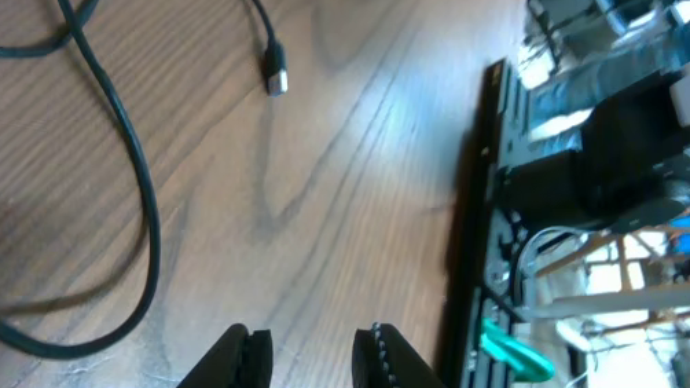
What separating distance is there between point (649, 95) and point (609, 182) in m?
0.063

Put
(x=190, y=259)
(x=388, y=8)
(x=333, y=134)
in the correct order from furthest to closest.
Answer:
(x=388, y=8) > (x=333, y=134) > (x=190, y=259)

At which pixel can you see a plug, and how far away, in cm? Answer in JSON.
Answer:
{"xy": [276, 79], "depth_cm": 27.2}

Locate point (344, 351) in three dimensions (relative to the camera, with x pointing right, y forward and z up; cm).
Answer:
(-0.1, 25.8, -9.1)

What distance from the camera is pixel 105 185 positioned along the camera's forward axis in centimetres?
19.2

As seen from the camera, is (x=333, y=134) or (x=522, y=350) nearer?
(x=333, y=134)

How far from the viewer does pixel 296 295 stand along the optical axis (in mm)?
247

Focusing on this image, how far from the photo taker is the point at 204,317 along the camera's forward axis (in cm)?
20.6

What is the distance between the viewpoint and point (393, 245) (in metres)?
0.318

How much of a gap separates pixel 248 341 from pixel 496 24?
61.8cm

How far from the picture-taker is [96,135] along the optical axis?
0.641 feet

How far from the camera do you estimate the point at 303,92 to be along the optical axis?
11.83 inches

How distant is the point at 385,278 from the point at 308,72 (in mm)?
151

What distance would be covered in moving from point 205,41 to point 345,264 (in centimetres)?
15.8

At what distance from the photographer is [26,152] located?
0.173 meters

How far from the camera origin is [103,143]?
0.197 metres

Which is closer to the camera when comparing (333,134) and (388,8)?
(333,134)

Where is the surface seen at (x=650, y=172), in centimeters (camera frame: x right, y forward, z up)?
(19.4, 29.6, 1.4)
